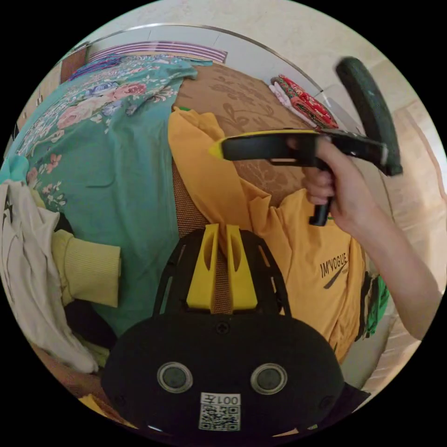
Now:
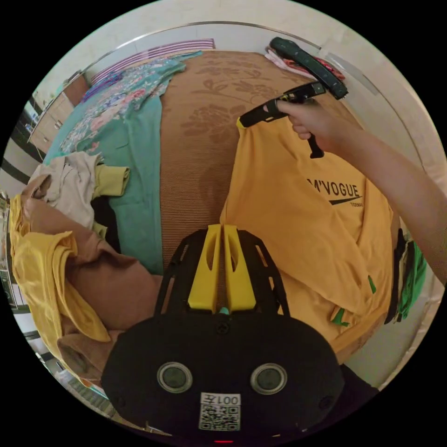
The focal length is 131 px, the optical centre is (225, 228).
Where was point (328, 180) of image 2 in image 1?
[329, 258]
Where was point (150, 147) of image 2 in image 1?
[158, 210]
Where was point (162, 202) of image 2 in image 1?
hidden
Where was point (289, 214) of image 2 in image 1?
[309, 300]
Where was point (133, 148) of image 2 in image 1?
[123, 203]
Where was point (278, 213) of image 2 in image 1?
[304, 302]
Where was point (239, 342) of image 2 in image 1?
on the gripper
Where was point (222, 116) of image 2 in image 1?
[253, 172]
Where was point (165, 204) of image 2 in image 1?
hidden
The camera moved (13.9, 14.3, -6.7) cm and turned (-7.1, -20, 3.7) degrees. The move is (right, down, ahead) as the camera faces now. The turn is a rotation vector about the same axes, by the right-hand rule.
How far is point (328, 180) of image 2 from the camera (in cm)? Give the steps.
Same point in image 1: (329, 258)
Lens distortion: too large to triangulate
Depth by eye ≈ 24.9 cm
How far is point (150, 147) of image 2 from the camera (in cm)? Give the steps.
Same point in image 1: (158, 210)
Lens distortion: too large to triangulate
Depth by eye ≈ 23.6 cm
